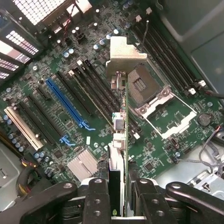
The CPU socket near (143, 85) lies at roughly 12.2 inches from the camera.
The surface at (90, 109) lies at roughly 12.1 inches from the camera.
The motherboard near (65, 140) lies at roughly 11.7 inches from the camera.
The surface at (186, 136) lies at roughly 12.5 inches from the camera.
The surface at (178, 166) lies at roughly 13.2 inches from the camera.
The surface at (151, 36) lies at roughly 12.1 inches from the camera.
